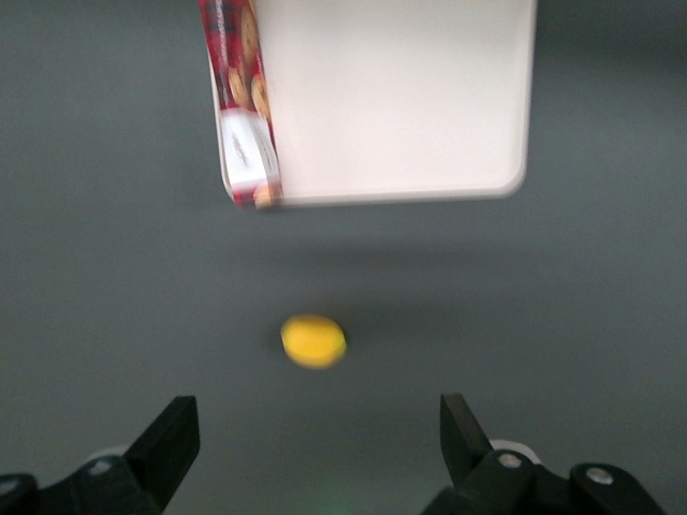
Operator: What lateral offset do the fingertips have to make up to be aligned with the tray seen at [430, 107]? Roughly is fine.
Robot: 5 inches to the right.
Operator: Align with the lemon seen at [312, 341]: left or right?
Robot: Left.
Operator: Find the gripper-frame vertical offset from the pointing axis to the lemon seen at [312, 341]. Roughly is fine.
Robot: 4 inches down.
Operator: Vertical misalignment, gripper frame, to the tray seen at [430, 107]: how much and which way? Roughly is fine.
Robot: 7 inches up.
